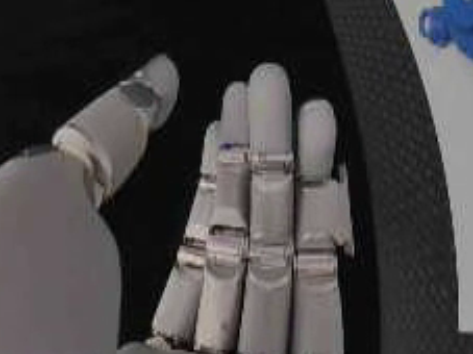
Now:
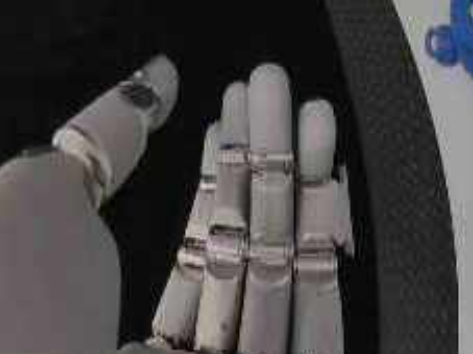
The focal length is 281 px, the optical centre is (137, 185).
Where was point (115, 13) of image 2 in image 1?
[114, 9]
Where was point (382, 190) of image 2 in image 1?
[381, 176]
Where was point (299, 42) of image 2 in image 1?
[297, 35]
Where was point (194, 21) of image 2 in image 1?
[193, 16]
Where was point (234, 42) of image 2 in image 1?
[233, 36]
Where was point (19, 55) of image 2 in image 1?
[19, 52]
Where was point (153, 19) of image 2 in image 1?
[152, 14]
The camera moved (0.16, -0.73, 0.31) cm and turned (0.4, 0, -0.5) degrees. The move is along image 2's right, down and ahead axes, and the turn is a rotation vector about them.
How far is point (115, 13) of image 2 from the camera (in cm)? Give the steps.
In image 1: (114, 9)
Lens distortion: too large to triangulate
Depth by eye ≈ 80.2 cm
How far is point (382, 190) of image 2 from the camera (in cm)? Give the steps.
In image 1: (381, 176)
Lens distortion: too large to triangulate
Depth by eye ≈ 21.4 cm
